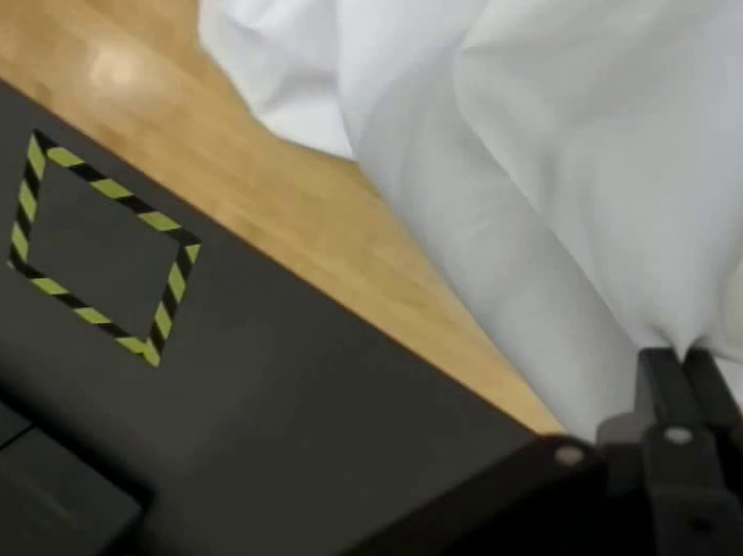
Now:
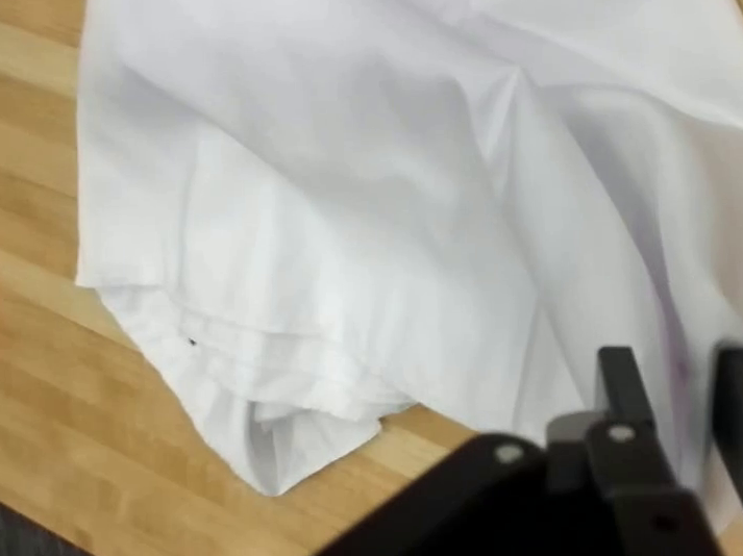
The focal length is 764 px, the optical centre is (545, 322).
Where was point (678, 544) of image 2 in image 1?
on the gripper
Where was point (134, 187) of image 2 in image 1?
out of view
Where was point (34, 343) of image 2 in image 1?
out of view
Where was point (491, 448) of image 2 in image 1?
on the gripper
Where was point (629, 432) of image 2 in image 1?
on the gripper
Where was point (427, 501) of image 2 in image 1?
on the gripper
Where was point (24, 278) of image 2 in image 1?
out of view
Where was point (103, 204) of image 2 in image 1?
out of view
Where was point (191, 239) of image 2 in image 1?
out of view
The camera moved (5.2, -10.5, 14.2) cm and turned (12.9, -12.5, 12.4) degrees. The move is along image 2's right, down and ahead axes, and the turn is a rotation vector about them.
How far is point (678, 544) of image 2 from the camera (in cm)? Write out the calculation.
Match in image 1: it moves with the camera, so can't triangulate
Depth by eye ≈ 9.2 cm
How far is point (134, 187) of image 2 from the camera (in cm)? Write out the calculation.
Match in image 1: out of view, so can't triangulate
Depth by eye ≈ 37.5 cm
